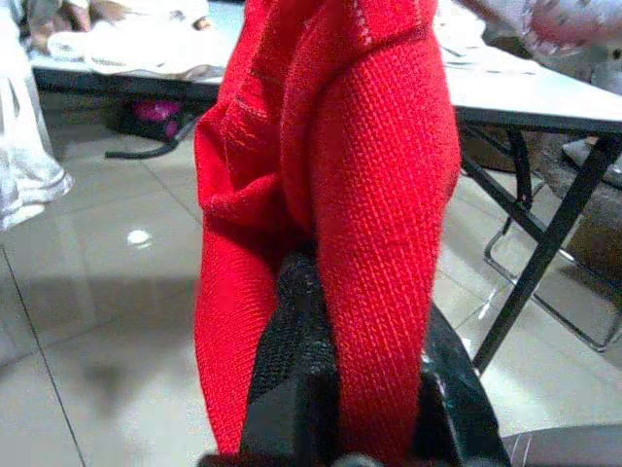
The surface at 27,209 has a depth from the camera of three hundred seventy-seven millimetres.
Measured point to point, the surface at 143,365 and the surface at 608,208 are one thousand two hundred eighty-eight millimetres apart.
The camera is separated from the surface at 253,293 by one hundred millimetres.
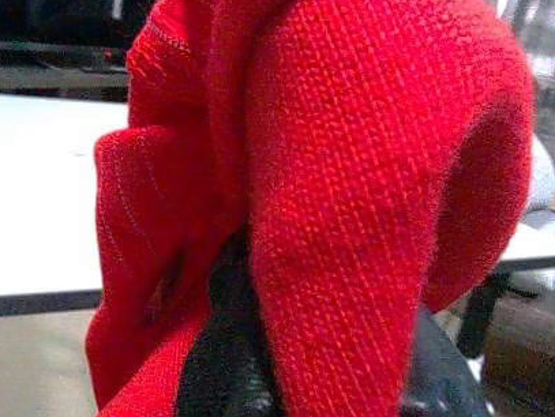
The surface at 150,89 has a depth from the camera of ninety-two millimetres.
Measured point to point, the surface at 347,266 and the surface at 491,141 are twenty-seven millimetres apart.
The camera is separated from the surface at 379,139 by fifty-three millimetres.
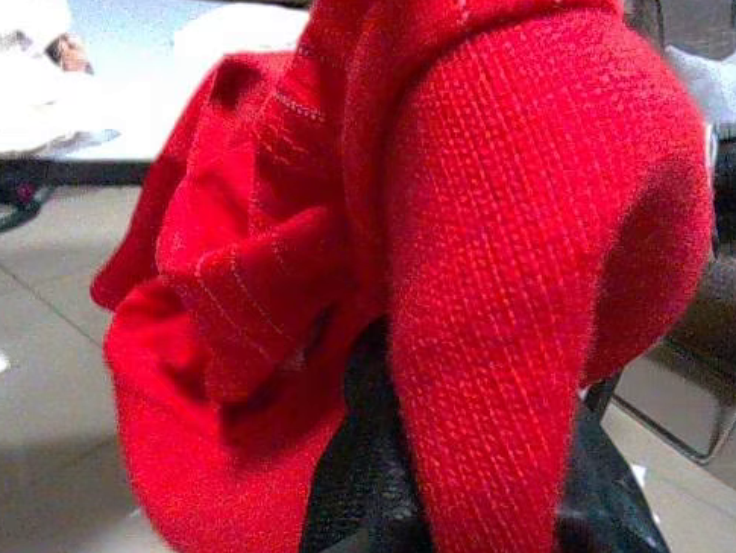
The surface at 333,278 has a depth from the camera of one hundred two millimetres.
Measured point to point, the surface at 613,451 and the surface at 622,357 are seventeen millimetres apart.
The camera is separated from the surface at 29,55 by four hundred forty-four millimetres.
